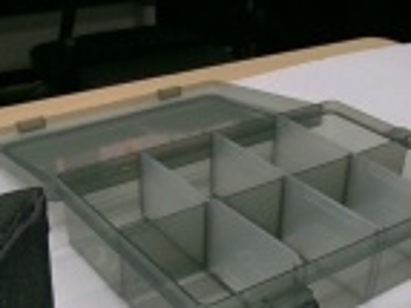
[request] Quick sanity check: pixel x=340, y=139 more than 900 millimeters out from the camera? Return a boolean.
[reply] False
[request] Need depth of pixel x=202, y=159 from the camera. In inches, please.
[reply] 14.6 inches
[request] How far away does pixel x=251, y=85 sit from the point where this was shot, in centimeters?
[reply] 55.4 centimeters
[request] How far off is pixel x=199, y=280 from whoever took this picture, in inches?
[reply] 11.9 inches
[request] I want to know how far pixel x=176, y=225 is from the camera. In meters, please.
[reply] 0.286 meters
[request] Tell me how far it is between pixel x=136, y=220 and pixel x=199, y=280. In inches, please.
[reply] 2.6 inches
